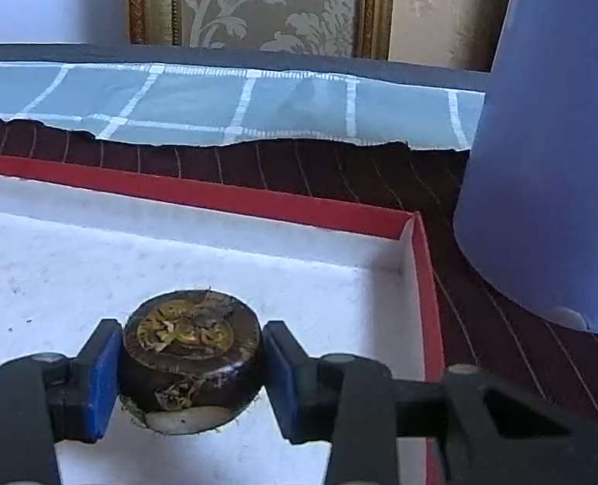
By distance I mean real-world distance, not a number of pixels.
The direct distance between point 571,79 and point 148,308 works out to 20 cm.
The camera depth at point 553,91 is 24 cm.
Measured point to point, point 553,91 and point 319,463 are 19 cm apart.
Measured from the camera, point 319,463 is 19 cm away.
The camera's distance to point 25,186 comes out to 29 cm.
